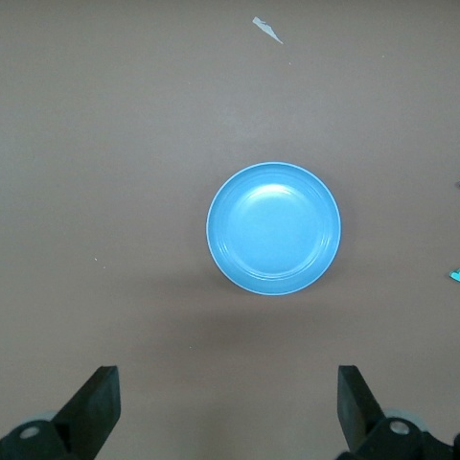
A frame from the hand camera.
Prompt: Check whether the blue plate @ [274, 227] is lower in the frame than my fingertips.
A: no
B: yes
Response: A

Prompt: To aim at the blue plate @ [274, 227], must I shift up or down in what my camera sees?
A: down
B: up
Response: B

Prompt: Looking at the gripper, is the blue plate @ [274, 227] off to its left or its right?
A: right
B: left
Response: A

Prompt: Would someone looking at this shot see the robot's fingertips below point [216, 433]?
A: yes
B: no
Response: B

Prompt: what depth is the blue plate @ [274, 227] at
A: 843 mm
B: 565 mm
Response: B

